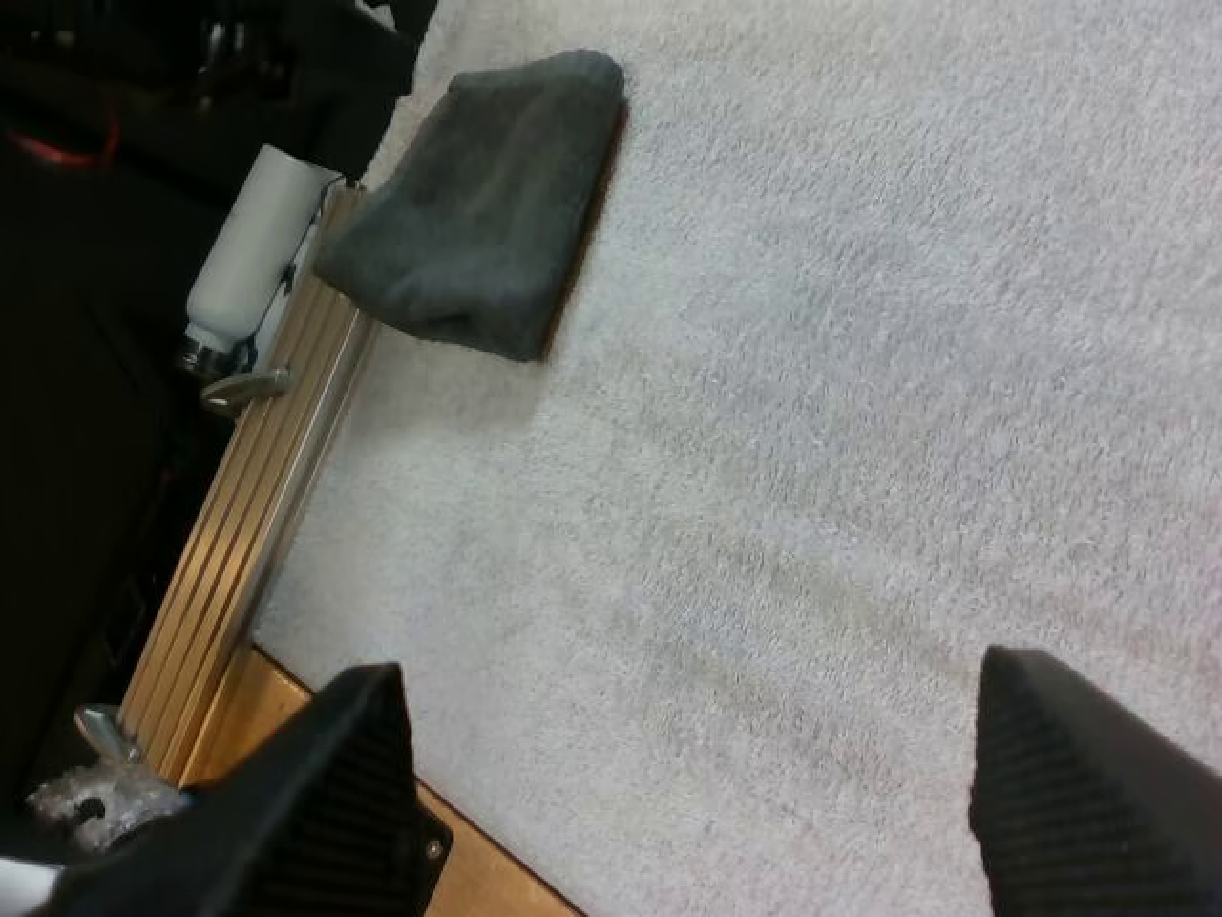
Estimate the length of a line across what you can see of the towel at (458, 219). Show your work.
Real size ≈ 14.7 cm
Opposite edges: (421, 337), (506, 69)
Size in pixels = √((506 − 421)² + (337 − 69)²) = 281 px
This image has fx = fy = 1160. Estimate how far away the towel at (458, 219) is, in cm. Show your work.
Depth = focal length × real size / size in pixels = 1160 × 14.7 / 281 = 60.7 cm
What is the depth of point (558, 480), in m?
0.532
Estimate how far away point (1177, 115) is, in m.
0.394
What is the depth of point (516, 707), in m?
0.509
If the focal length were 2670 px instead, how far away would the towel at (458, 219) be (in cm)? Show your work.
Depth = focal length × real size / size in pixels = 2670 × 14.7 / 281 = 139.7 cm
